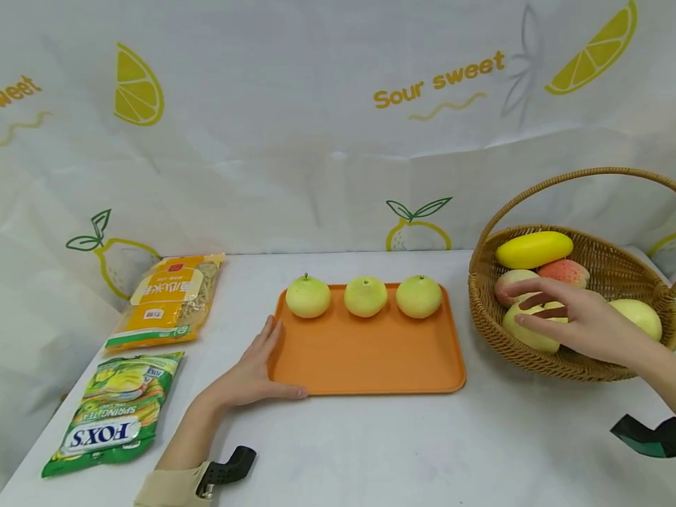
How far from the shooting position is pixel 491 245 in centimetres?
51.8

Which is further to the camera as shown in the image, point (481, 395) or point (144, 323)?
point (144, 323)

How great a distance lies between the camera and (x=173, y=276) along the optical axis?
2.111ft

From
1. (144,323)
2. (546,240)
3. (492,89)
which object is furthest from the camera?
(144,323)

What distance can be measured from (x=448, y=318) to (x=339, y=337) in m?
0.184

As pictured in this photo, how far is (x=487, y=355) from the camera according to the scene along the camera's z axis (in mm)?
486

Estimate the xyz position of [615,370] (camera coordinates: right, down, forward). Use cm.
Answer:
(29.8, 14.0, 32.6)

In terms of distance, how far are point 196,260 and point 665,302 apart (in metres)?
0.767

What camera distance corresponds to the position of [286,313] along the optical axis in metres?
0.585

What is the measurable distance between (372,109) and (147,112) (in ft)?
1.016

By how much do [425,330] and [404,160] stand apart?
0.993 ft

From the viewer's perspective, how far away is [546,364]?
0.357 metres

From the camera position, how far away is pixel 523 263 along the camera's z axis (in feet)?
1.715

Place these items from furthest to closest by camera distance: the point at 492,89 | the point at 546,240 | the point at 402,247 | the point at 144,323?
the point at 402,247, the point at 144,323, the point at 546,240, the point at 492,89

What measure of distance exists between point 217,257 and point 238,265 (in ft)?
0.148

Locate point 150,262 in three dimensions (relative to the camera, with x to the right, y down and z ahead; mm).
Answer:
(-401, 22, 752)

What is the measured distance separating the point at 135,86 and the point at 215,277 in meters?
0.358

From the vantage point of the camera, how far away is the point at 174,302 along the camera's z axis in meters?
0.606

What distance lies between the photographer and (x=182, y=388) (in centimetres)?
51.7

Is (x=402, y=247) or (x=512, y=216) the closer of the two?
(x=512, y=216)

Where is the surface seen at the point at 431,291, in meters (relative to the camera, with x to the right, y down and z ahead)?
(0.149, 0.068, 0.510)

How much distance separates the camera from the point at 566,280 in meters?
0.473

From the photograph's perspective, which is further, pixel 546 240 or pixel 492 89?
pixel 546 240
